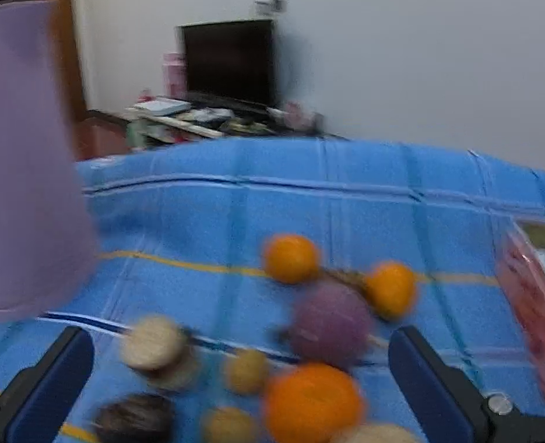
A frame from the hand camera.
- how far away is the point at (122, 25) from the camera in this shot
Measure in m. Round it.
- Approximately 2.68 metres.
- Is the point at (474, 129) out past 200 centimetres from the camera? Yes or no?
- No
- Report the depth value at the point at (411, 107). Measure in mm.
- 1330 millimetres from the camera.
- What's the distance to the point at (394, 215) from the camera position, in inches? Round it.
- Looks like 12 inches.
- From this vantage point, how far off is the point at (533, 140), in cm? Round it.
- Roughly 100 centimetres.
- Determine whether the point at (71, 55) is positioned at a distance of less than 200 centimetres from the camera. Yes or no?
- No
